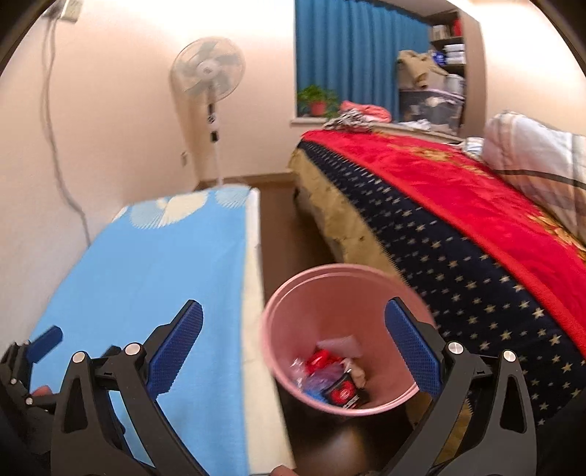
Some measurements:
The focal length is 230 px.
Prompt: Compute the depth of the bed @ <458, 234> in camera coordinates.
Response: Maybe 23.8 centimeters.

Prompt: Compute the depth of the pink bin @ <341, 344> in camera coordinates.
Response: Maybe 43.7 centimeters.

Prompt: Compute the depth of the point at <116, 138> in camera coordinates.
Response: Maybe 53.1 centimeters.

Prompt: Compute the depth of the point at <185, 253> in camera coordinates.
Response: Maybe 40.2 centimeters.

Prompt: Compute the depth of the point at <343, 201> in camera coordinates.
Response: Maybe 57.9 centimeters.

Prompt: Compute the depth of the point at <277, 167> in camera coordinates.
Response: Maybe 169.8 centimeters.

